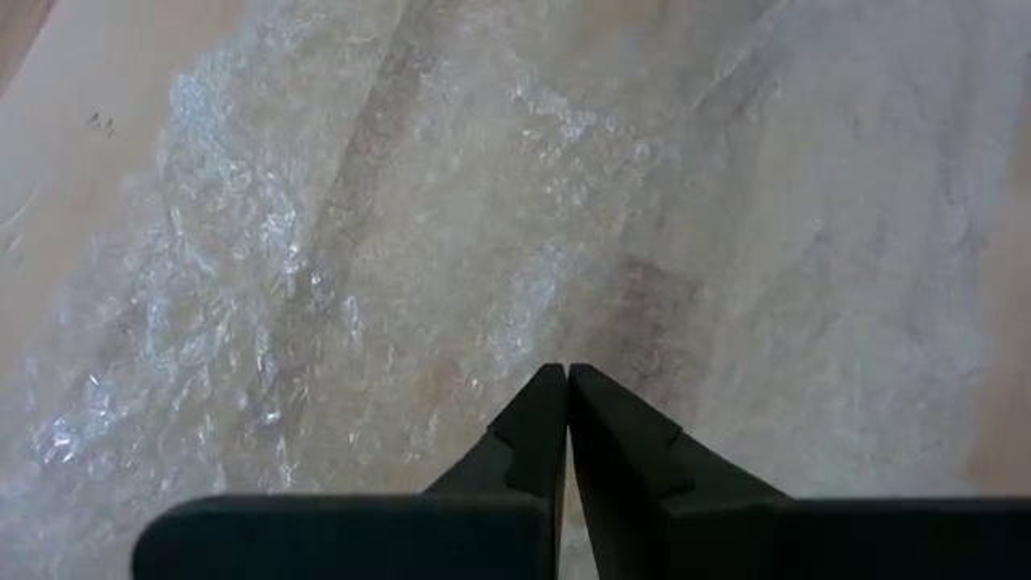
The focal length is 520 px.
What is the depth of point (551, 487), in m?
0.061
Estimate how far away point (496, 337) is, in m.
0.166
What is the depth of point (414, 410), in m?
0.158
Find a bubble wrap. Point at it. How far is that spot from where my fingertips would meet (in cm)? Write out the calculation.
Where the fingertips would meet: at (568, 387), depth ≈ 11.0 cm
Bubble wrap: at (463, 194), depth ≈ 16.9 cm
Forward = object depth − fingertip depth = 16.9 − 11.0 = 5.9 cm
Right of the fingertips ≈ -2.9 cm
Down from the fingertips ≈ -5.2 cm
Total distance = √(forward² + right² + down²) = √(5.9² + (-2.9)² + (-5.2)²) = 8.4 cm
